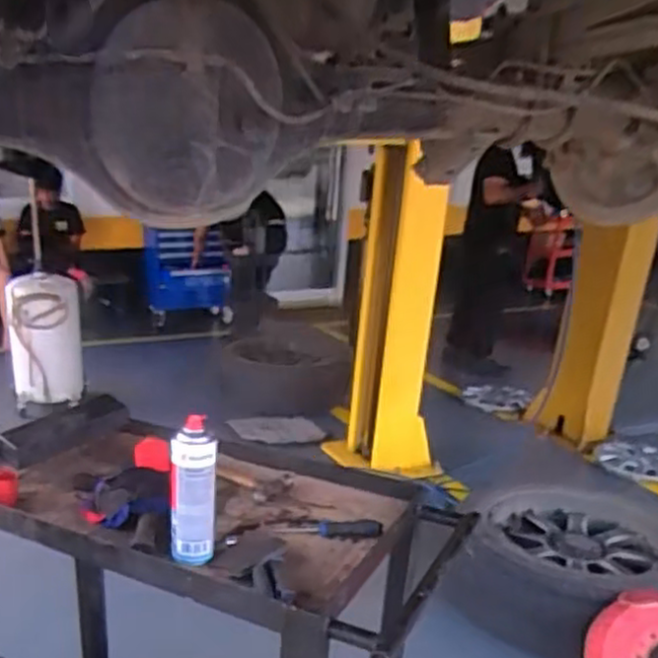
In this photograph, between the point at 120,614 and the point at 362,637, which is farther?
the point at 120,614

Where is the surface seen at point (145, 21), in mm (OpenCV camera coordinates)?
(-208, -322, 849)

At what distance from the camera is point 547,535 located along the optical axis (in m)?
2.380

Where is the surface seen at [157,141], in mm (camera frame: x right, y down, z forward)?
(-215, -217, 917)

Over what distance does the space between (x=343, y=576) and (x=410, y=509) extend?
0.876 ft

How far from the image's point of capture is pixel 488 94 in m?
1.083

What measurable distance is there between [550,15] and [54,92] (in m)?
0.658

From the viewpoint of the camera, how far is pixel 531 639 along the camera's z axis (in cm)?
198.4

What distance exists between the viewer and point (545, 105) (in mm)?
1125

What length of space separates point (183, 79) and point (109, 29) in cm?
9.7

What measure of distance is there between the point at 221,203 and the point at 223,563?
19.49 inches

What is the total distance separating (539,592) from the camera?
202.6cm

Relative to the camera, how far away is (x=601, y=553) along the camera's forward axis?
2.297 m

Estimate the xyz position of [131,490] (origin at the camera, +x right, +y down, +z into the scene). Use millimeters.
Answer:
(-342, 279, 1186)

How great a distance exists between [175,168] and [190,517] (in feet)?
1.533

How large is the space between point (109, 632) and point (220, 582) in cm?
98.2

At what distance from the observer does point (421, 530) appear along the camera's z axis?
4.063 ft

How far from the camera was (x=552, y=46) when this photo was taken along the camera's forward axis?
1.185m

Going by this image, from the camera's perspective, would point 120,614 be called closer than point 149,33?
No

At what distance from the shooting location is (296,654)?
2.899ft
